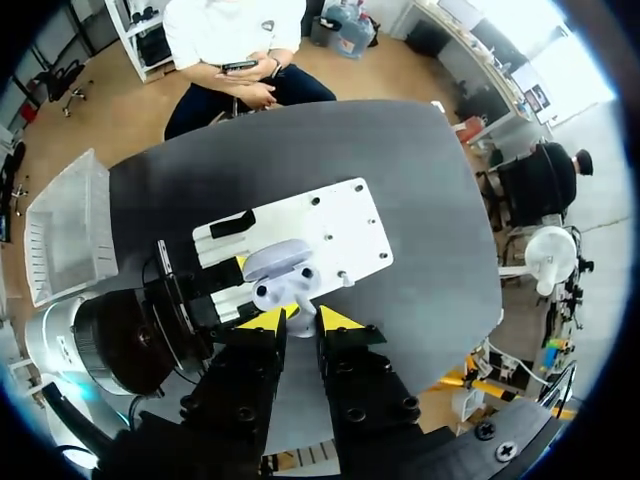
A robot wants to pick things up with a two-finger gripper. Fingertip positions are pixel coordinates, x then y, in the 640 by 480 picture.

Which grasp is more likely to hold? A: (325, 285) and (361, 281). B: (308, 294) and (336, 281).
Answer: A

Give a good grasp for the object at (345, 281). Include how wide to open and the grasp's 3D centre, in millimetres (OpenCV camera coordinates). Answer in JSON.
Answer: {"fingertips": [[332, 281], [352, 274]], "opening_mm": 35, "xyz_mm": [53, 69, 317]}

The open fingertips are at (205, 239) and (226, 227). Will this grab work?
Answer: No

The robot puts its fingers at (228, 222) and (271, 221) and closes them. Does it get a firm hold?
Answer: No

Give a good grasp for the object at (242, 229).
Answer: [[230, 213], [238, 241]]

